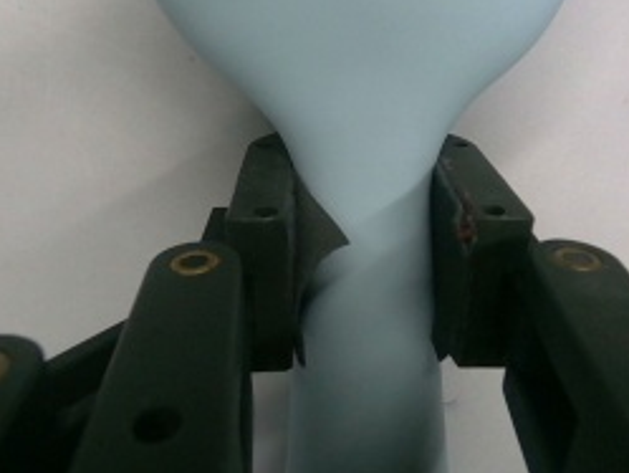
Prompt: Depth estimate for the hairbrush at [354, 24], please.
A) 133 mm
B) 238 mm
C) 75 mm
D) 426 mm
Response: C) 75 mm

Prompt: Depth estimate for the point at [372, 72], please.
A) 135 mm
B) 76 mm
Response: B) 76 mm

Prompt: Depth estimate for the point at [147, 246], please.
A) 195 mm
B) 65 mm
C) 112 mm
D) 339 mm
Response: C) 112 mm

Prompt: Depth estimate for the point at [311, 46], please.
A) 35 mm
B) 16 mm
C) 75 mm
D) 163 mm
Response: C) 75 mm

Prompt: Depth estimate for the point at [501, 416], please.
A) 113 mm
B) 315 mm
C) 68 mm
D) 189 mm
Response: A) 113 mm

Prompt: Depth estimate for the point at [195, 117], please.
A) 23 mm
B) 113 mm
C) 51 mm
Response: B) 113 mm

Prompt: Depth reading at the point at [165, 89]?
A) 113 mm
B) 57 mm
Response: A) 113 mm

